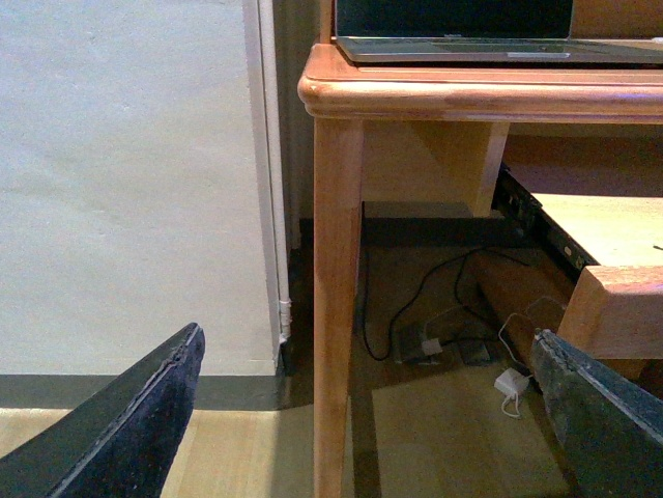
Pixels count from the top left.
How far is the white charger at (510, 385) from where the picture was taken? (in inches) 38.7 in
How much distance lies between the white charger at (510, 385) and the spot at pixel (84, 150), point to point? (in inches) 39.1 in
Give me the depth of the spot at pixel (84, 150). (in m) 0.610 m
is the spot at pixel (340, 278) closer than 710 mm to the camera yep
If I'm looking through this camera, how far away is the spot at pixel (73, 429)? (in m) 0.065 m
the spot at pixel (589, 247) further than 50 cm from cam nope
